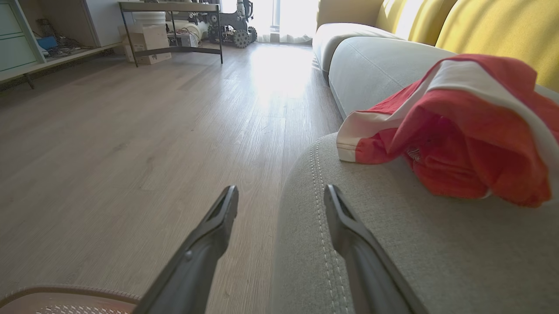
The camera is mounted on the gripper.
Question: Give the range difference of pixel (x=70, y=228) relative to the sofa seen at (x=392, y=244).
[A] 39cm [B] 11cm [C] 74cm [D] 21cm
Answer: A

Question: Say how much deeper pixel (x=137, y=151) sits than pixel (x=267, y=185).
[A] 13cm [B] 4cm [C] 7cm [D] 2cm
Answer: A

Question: What depth does the camera see pixel (x=313, y=269) at?
[A] 18cm [B] 35cm [C] 10cm [D] 5cm
Answer: A

Question: In terms of depth, which comes first from the camera: pixel (x=311, y=102) or pixel (x=281, y=20)?
[A] pixel (x=311, y=102) [B] pixel (x=281, y=20)
Answer: A

Question: What distance is there between pixel (x=303, y=248) and the sofa seen at (x=392, y=244)?
[A] 5cm [B] 8cm [C] 12cm
Answer: B

Question: Estimate depth: pixel (x=303, y=248).
[A] 45cm [B] 21cm
Answer: B

